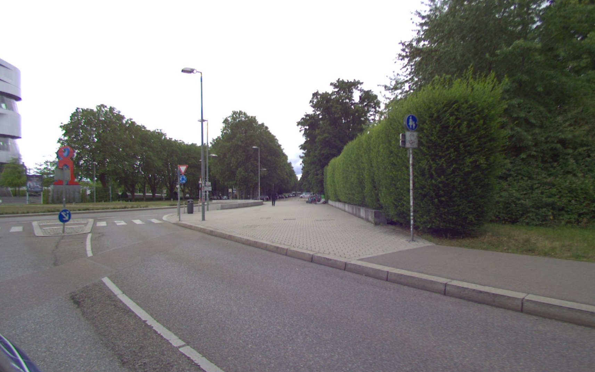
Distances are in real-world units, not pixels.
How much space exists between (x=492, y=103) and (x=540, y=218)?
4937 mm

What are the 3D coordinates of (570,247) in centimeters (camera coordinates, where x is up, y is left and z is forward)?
(-122, -561, 716)

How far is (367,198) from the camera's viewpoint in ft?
50.8

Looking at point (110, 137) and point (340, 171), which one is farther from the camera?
point (110, 137)

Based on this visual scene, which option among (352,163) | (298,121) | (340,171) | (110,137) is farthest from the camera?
(110,137)

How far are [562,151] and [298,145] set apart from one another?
38.4 m

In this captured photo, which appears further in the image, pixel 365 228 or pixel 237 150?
pixel 237 150

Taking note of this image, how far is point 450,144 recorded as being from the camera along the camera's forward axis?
8830 mm

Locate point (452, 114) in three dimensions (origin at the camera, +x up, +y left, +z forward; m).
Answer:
(1.75, -3.92, 8.78)

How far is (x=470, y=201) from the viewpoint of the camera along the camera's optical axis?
8838mm

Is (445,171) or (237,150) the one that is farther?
(237,150)

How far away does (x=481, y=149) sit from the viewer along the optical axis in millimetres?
8719

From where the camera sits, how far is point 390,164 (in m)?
11.2

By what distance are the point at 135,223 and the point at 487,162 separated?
1667 centimetres

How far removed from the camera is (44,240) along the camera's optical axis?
36.1ft

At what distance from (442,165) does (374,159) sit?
4868 mm

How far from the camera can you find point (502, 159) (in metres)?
8.70

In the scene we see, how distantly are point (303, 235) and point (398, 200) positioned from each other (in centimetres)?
339

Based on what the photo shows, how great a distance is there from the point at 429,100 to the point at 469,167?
1.94 m

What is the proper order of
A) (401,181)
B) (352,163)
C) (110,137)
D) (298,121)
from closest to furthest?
(401,181) → (352,163) → (298,121) → (110,137)

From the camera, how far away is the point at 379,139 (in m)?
13.1

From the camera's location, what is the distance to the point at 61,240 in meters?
10.9

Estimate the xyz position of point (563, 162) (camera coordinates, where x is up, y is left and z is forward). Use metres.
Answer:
(0.81, -9.53, 12.46)
